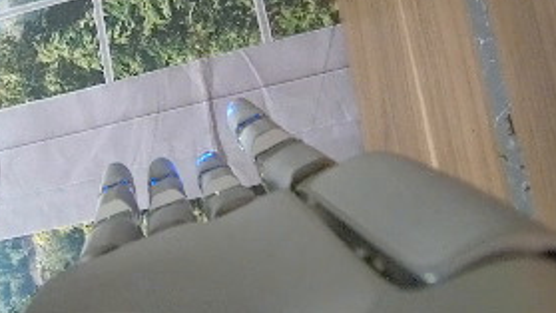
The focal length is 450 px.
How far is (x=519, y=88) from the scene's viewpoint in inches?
10.73

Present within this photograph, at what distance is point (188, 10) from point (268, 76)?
0.399ft

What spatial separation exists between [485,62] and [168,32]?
1.139 feet

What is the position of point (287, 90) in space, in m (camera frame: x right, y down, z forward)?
(0.007, -0.072, 0.542)

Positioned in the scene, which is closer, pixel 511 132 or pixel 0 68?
pixel 511 132

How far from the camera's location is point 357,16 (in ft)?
1.606

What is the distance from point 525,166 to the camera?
283 mm

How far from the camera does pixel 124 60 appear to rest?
517mm

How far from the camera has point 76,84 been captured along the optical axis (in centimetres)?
50.8

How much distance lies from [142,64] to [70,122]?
0.111 metres

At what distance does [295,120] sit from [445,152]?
204mm

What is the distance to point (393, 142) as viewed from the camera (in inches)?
18.14

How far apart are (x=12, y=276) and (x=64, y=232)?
0.267 ft

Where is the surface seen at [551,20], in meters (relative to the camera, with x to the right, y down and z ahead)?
(0.118, -0.058, 0.241)

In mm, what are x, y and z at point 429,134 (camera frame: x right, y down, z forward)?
(108, -17, 383)

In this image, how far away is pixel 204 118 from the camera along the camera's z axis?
52.6 centimetres

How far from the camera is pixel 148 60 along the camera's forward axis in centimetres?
52.0

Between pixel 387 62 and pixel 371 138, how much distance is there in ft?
0.332

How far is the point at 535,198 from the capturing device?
0.917 feet
